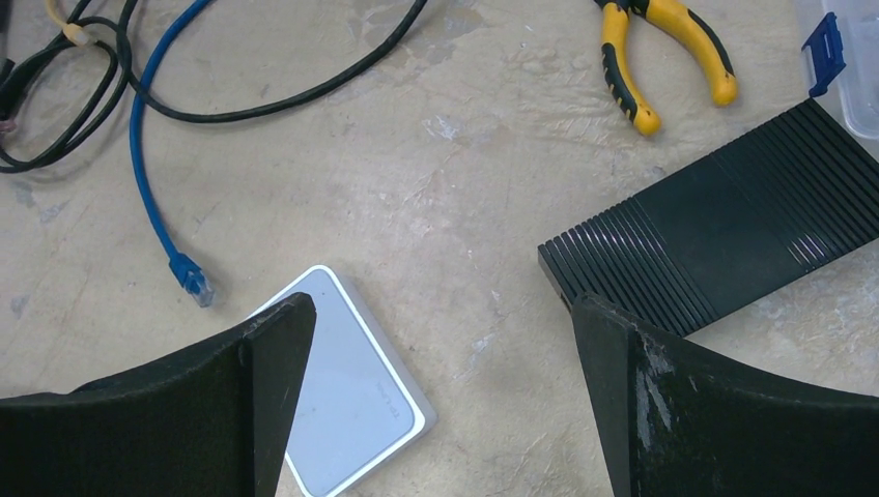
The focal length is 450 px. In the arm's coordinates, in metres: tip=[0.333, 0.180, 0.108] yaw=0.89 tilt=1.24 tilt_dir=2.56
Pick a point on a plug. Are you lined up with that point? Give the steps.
Plug: at (193, 282)
Where the gripper would land if it went straight down: (491, 375)
Offset right in the picture: about -0.169 m
Offset up in the picture: about 0.056 m
Picture right, in the arm's axes = (cos(yaw), sin(yaw)) = (cos(0.89), sin(0.89)) = (0.629, 0.777)
Picture up, in the arm's axes = (-sin(yaw), cos(yaw)) = (-0.777, 0.629)
Move = offset right * picture right + offset up * picture up = -0.169 * (0.629, 0.777) + 0.056 * (-0.777, 0.629) = (-0.150, -0.096) m
Goal = tip + move = (0.333, 0.180) + (-0.150, -0.096) = (0.183, 0.084) m
Length of the move = sqrt((-0.150)^2 + (-0.096)^2) = 0.178 m
Lined up (within 0.02 m)? 0.178 >= 0.02, so no
